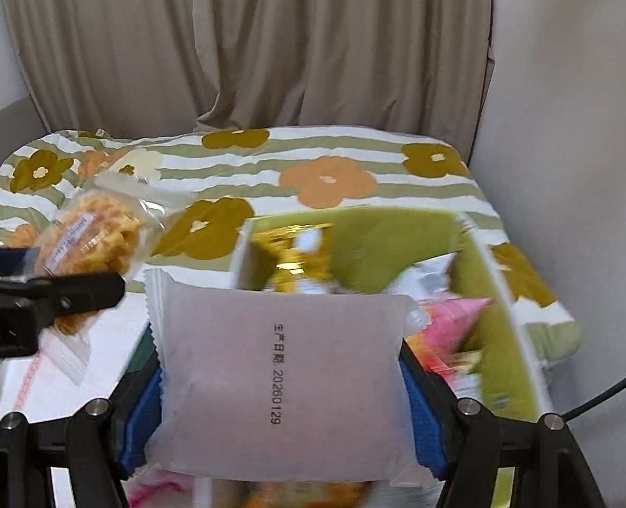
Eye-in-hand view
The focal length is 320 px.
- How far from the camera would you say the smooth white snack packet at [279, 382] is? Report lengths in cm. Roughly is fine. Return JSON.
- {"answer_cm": 9}
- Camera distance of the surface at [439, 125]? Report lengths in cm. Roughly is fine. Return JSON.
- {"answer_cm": 128}
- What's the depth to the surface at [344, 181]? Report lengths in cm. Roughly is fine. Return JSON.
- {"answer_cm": 96}
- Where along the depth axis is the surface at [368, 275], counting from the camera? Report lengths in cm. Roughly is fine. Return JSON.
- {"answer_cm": 41}
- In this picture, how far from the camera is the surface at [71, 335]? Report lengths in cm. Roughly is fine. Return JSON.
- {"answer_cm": 11}
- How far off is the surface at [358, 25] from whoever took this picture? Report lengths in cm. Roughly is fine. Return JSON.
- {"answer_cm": 102}
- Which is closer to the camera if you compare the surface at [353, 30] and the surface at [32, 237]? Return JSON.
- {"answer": "surface at [32, 237]"}
